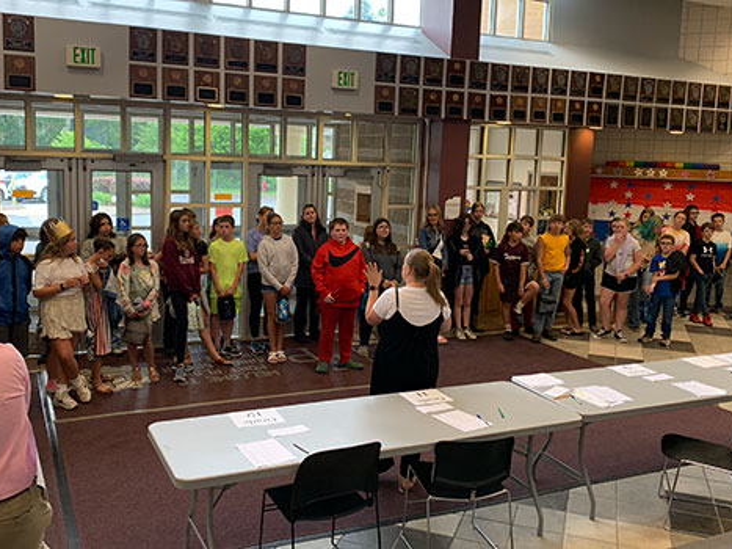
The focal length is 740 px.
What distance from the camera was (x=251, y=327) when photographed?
352 inches

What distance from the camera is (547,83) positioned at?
34.9 ft

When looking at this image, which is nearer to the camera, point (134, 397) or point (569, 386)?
point (569, 386)

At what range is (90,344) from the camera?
6.81 meters

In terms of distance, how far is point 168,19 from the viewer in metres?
8.71

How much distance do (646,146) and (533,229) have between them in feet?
10.9

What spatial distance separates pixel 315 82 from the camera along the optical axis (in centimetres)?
897

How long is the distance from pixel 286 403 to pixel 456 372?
221cm

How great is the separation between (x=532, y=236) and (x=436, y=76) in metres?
3.04

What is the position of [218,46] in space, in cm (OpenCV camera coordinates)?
(-166, -258, 835)

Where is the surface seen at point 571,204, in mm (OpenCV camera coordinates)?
(3149, -1071, 11589)

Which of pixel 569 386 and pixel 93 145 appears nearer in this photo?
pixel 569 386

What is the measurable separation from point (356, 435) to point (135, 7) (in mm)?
6868

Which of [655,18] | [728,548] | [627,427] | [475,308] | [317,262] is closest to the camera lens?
[728,548]

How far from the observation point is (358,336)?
9.64 m

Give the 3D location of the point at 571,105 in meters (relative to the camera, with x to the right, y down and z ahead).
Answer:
(2.96, -2.44, 10.91)

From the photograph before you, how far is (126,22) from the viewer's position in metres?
8.16

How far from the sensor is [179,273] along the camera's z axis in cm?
738

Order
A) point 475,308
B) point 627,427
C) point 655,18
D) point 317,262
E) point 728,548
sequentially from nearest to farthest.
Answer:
point 728,548
point 627,427
point 317,262
point 475,308
point 655,18

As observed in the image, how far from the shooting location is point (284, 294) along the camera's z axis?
8.37 meters

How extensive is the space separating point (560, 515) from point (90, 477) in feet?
10.6

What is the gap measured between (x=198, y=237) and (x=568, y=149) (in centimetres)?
625

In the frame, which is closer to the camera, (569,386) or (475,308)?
(569,386)
